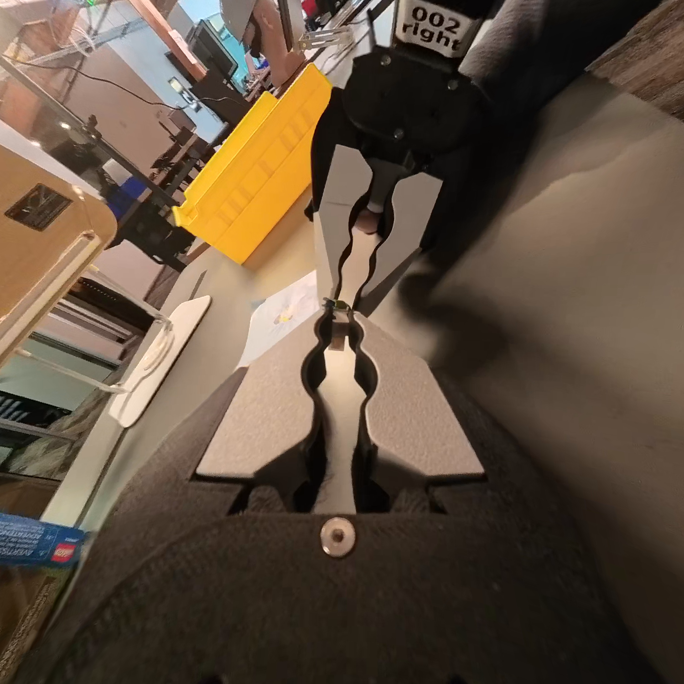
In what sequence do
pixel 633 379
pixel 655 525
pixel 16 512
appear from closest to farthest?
pixel 655 525, pixel 633 379, pixel 16 512

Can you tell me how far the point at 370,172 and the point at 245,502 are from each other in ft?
0.557

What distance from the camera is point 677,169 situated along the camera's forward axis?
5.42 inches

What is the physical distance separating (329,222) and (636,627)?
0.191 metres

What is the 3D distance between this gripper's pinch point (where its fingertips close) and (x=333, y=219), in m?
0.055

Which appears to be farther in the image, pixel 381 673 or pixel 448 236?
pixel 448 236

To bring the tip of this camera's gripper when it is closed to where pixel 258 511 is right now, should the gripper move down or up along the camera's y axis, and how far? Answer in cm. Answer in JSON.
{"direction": "down", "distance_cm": 4.9}

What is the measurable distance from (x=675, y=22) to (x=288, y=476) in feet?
6.446

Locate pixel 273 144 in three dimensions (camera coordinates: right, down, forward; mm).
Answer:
(-96, -277, 403)

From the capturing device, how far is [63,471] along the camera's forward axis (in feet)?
9.110

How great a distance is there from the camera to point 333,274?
161 millimetres

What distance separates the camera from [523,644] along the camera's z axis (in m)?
0.039

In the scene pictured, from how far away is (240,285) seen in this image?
1.395 ft

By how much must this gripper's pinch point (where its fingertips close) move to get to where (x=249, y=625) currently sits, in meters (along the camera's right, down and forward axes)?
(-0.013, 0.055, -0.111)

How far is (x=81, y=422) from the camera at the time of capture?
10.986ft

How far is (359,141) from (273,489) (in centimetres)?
18.7

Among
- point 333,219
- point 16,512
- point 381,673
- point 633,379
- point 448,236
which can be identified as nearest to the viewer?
point 381,673

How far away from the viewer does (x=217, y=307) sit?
17.00 inches

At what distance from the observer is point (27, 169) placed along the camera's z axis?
0.401 metres

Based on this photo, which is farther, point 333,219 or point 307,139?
point 307,139

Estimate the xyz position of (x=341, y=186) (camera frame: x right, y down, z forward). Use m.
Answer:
(0.000, -0.088, 0.162)

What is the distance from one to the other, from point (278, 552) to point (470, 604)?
0.030 m

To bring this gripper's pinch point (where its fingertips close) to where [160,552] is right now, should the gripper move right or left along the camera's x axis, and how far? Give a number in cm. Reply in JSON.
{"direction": "left", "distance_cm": 3.1}

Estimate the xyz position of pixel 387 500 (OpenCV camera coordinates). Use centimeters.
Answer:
(2.2, 7.7, 13.9)

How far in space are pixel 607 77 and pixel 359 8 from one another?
1.014 meters

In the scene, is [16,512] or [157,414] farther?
[16,512]

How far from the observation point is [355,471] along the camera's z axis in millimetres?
157
